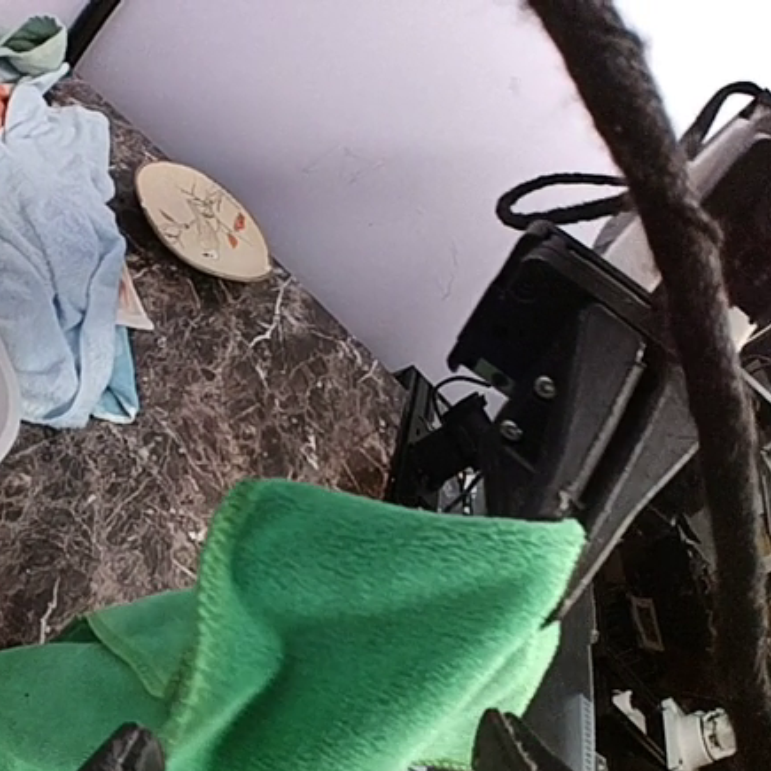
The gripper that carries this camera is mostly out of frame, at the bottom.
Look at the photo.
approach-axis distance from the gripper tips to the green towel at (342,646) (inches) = 1.1
